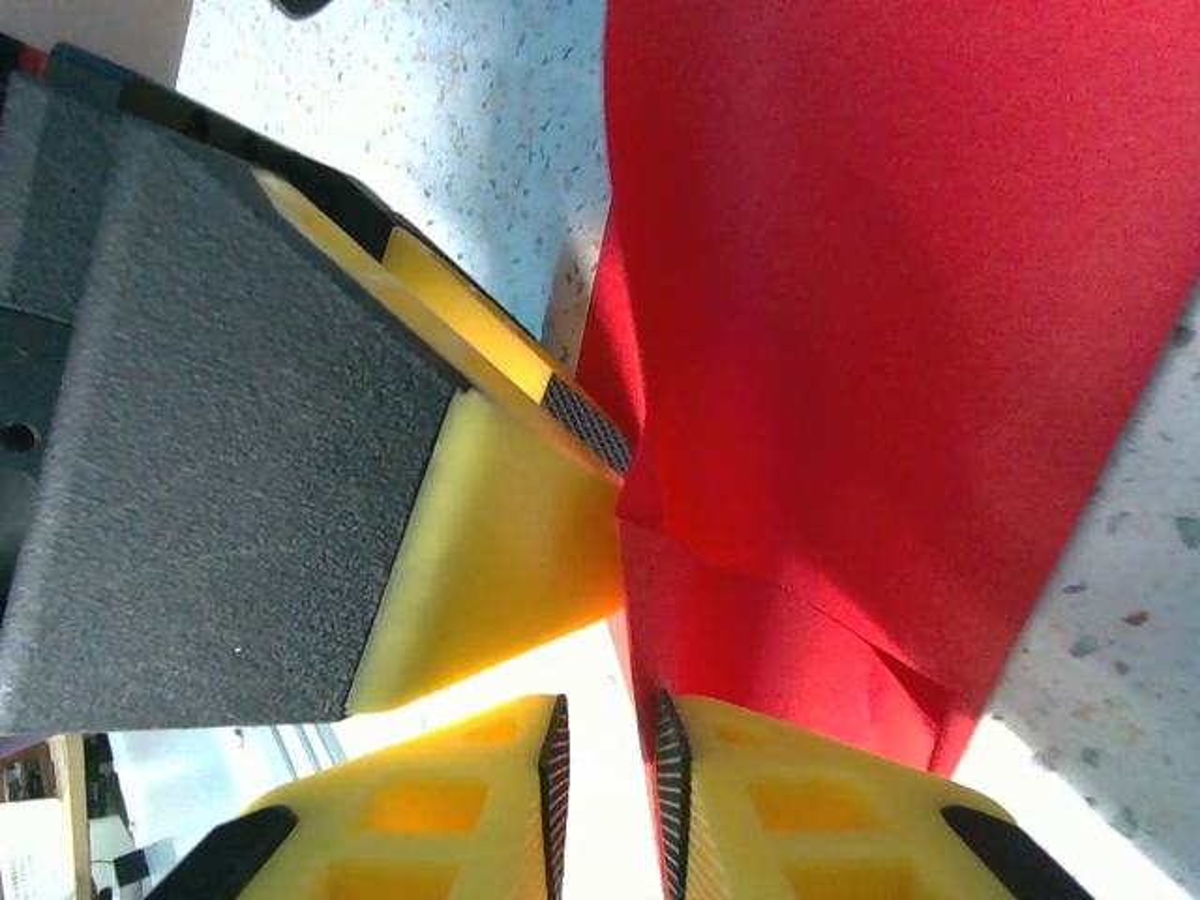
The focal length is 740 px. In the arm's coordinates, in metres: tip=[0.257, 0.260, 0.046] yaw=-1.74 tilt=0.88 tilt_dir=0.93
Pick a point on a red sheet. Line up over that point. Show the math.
Red sheet: pixel (889, 300)
Where the gripper would land: (782, 655)
Error right in the image ≈ 0.017 m
Error up in the image ≈ 0.055 m
Image right, in the arm's axes = (cos(yaw), sin(yaw)) = (cos(-1.74), sin(-1.74)) = (-0.168, -0.986)
Image up, in the arm's axes = (-sin(yaw), cos(yaw)) = (0.986, -0.168)
Move = error right × image right + error up × image up = 0.017 × (-0.168, -0.986) + 0.055 × (0.986, -0.168) = (0.051, -0.026) m
Target = tip + move = (0.257, 0.260) + (0.051, -0.026) = (0.308, 0.234) m
Distance to move = √(0.051² + (-0.026)²) = 0.057 m
Lined up before moving (within 0.02 m)? 0.057 ≥ 0.02, so no
